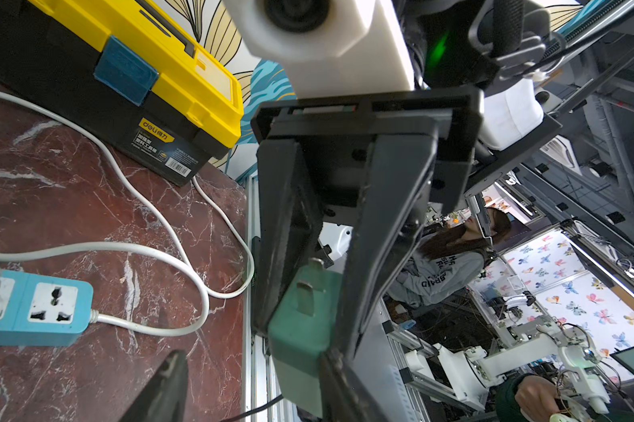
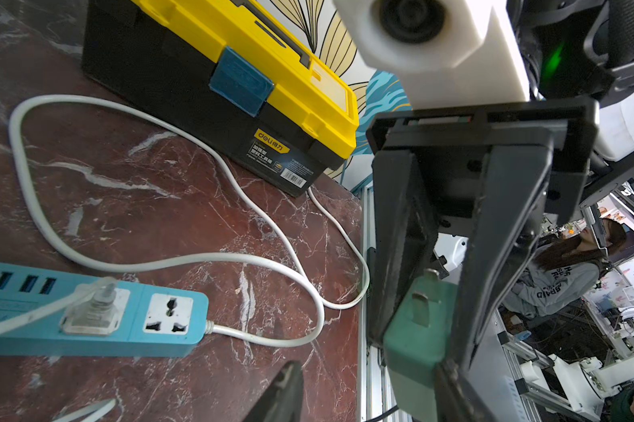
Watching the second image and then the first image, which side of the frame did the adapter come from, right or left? right
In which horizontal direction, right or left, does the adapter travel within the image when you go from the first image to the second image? right
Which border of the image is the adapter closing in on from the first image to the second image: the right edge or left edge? right edge
